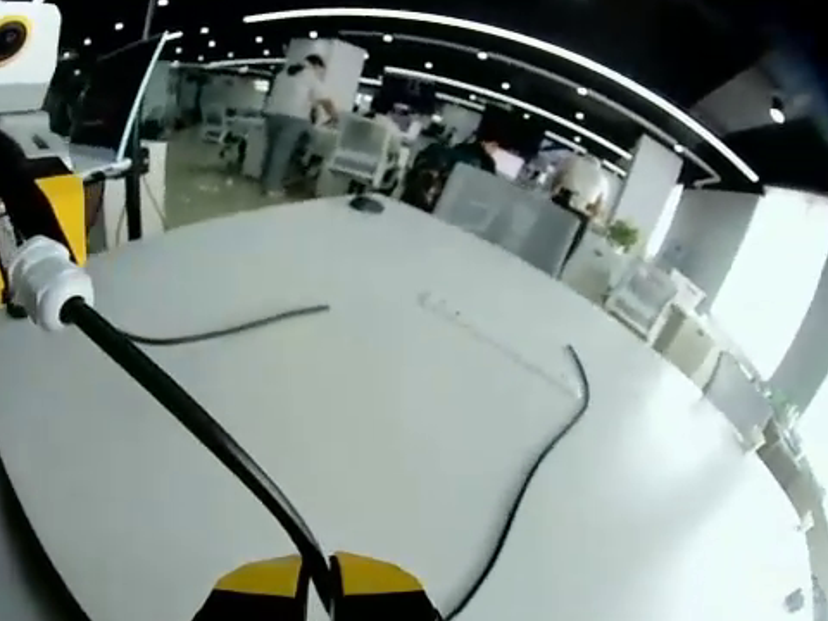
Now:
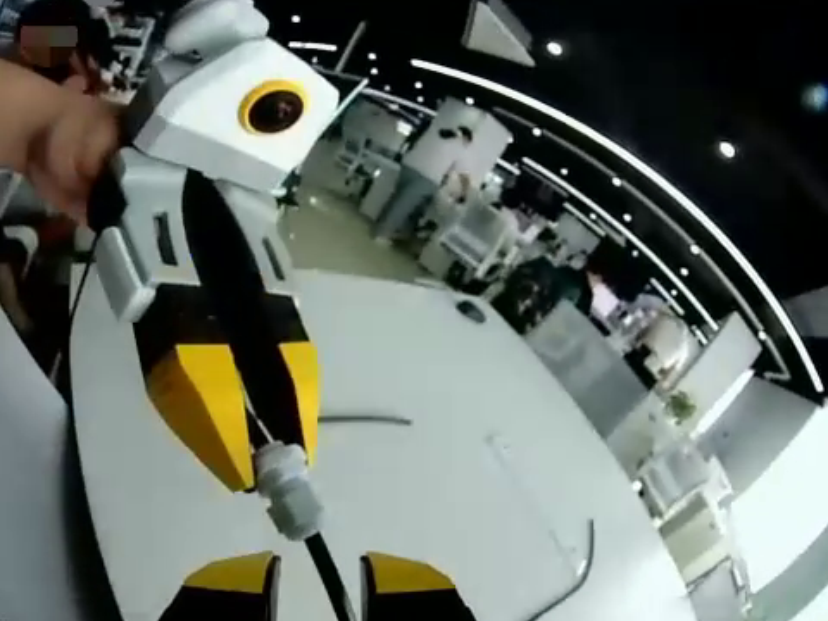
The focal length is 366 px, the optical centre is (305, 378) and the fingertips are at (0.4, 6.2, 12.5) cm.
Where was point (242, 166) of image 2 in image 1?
[0, 96]
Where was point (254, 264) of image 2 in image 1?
[17, 148]
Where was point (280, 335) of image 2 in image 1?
[32, 181]
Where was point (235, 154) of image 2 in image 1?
out of view
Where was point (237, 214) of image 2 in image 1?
[6, 130]
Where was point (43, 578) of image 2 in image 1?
out of view
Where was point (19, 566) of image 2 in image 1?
out of view
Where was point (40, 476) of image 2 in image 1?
out of view
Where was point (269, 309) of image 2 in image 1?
[30, 168]
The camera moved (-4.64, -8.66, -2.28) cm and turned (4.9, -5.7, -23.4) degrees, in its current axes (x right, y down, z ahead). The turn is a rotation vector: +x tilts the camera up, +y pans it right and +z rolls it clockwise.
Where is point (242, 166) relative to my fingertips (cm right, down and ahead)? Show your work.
In image 1: (0, 96)
Lens distortion: too large to triangulate
Depth by eye ≈ 13.9 cm
Right of the camera ≈ -2.8 cm
Down from the camera ≈ -9.3 cm
Offset = (right, down, depth) - fingertips = (-2.8, -9.3, 13.9) - (0.4, 6.2, 12.5) = (-3.2, -15.5, 1.4) cm
Between the fingers? no
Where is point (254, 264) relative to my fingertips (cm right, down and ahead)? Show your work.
In image 1: (17, 148)
Lens distortion: too large to triangulate
Depth by eye ≈ 14.2 cm
Right of the camera ≈ -2.1 cm
Down from the camera ≈ -4.6 cm
Offset = (right, down, depth) - fingertips = (-2.1, -4.6, 14.2) - (0.4, 6.2, 12.5) = (-2.5, -10.8, 1.7) cm
Between the fingers? no
